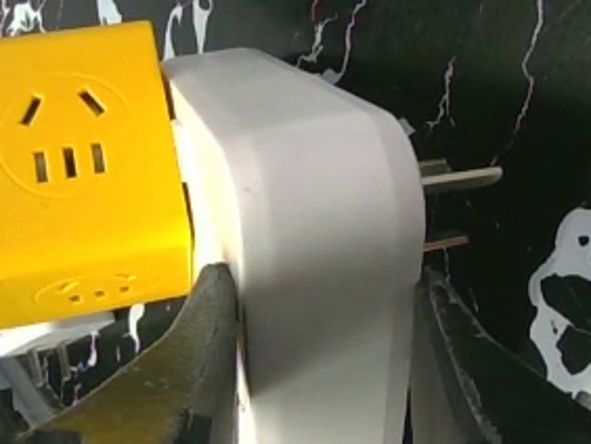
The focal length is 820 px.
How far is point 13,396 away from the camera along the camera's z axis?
0.44 meters

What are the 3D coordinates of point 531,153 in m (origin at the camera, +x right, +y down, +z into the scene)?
(0.053, -0.015, 0.182)

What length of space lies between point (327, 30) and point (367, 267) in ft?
0.36

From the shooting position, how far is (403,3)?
0.21 m

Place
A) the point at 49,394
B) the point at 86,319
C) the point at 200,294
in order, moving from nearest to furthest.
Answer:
the point at 200,294 < the point at 86,319 < the point at 49,394

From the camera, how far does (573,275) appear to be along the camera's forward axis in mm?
177

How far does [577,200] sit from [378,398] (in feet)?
0.21

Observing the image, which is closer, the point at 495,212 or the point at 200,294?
the point at 200,294

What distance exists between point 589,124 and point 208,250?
0.08 m

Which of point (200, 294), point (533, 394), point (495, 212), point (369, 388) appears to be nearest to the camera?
point (533, 394)

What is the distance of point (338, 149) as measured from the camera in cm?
13.4

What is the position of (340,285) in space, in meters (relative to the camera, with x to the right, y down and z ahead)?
(0.008, 0.010, 0.136)

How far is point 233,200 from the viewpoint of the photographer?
12.8 centimetres

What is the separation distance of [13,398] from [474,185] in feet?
1.07

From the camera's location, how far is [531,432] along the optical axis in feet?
0.25

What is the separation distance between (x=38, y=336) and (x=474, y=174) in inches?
7.73

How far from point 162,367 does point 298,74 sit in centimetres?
9.0

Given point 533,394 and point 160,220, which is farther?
point 160,220

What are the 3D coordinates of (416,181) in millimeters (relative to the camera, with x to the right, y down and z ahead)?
(20, -7, 135)

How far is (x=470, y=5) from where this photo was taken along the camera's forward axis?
0.624 feet

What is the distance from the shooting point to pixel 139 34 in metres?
0.17

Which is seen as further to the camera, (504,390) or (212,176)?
(212,176)

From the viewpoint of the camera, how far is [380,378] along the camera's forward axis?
0.15 metres
